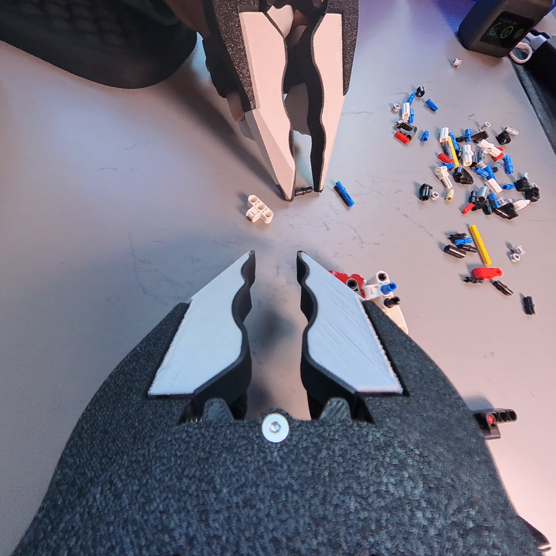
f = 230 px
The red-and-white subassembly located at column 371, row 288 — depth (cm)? Approximately 13.8 cm
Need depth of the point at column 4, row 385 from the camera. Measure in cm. Approximately 11.9 cm
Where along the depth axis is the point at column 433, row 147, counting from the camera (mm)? Approximately 248 mm
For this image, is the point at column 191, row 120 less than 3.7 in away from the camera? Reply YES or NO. NO
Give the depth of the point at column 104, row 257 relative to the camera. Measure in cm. Approximately 14.7 cm
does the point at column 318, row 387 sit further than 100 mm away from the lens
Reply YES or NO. NO
